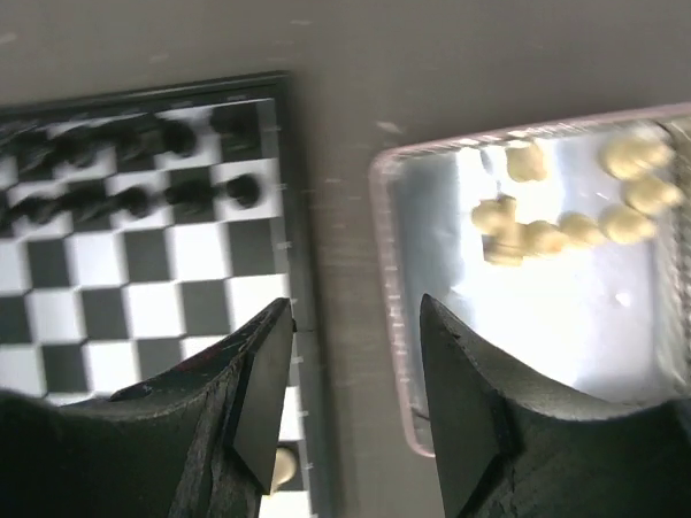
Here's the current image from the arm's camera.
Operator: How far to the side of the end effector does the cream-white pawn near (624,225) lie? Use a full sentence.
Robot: Laterally, the cream-white pawn near (624,225) lies away from the gripper tips by 15.1cm to the right.
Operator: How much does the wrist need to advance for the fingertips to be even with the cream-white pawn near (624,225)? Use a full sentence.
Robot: The approach-axis offset between the TCP and the cream-white pawn near (624,225) is 9.2cm.
